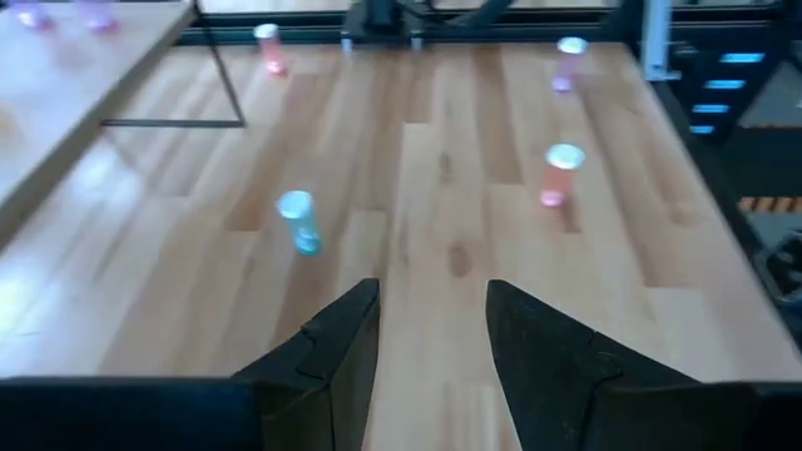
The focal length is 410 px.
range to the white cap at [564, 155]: 361 millimeters
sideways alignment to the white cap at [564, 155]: right by 132 millimeters
